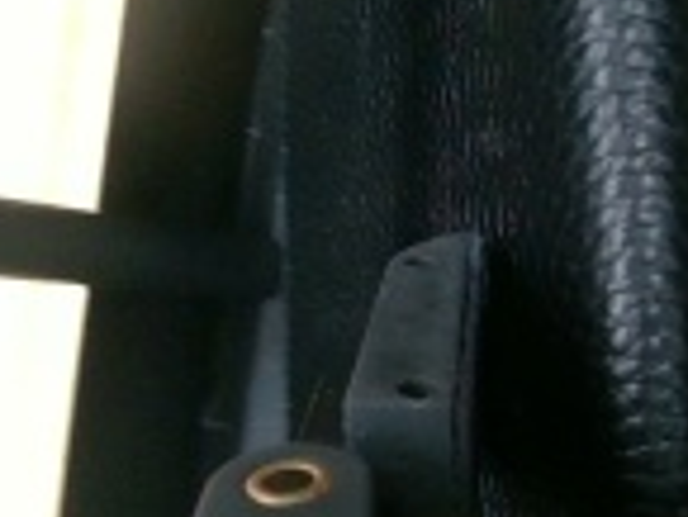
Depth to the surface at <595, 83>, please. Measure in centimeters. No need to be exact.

9 cm

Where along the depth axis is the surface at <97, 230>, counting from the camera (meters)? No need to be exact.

0.17 m

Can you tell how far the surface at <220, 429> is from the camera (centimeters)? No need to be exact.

20 cm

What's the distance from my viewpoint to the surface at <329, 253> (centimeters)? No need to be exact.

16 cm

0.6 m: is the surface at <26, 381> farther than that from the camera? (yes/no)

no

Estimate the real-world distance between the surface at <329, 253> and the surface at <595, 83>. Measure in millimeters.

79 mm

